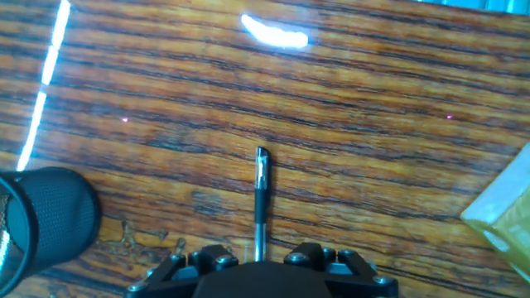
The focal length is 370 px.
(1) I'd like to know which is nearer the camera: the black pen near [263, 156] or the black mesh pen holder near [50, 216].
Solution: The black mesh pen holder
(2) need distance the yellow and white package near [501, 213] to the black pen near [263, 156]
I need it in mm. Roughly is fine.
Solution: 183 millimeters
